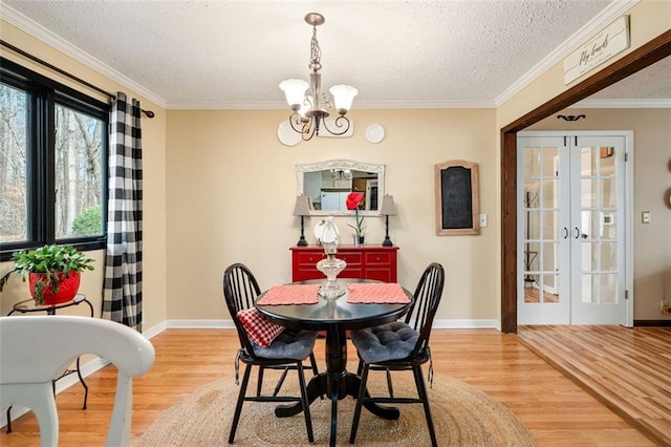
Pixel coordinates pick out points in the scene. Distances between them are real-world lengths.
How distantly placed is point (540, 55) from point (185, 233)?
3.68m

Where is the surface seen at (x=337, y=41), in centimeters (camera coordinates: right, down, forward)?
(1, -127, 240)

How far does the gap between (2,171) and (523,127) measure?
4.08m

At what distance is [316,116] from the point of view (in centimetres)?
208

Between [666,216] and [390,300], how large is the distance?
3670 mm

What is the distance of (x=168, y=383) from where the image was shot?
2482mm

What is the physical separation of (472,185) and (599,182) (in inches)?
52.9

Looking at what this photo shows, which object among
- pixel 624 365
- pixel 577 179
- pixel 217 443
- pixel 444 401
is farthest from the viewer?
pixel 577 179

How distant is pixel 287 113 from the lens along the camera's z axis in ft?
12.2

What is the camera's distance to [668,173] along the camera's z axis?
12.0 feet

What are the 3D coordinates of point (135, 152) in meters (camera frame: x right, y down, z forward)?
(-1.81, -0.64, 3.11)

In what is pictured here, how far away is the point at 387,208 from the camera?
139 inches

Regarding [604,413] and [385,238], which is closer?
[604,413]

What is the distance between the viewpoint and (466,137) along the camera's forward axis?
12.2ft

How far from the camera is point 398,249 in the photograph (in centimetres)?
351

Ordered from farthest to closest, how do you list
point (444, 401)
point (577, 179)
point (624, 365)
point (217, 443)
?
point (577, 179)
point (624, 365)
point (444, 401)
point (217, 443)

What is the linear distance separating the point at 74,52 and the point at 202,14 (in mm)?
1219

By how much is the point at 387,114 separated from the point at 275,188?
4.75ft

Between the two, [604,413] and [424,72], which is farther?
[424,72]

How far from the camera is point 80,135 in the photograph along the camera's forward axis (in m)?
2.76

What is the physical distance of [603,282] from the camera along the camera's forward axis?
3676 millimetres

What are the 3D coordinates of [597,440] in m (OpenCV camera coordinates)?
(1.40, 1.16, 1.84)
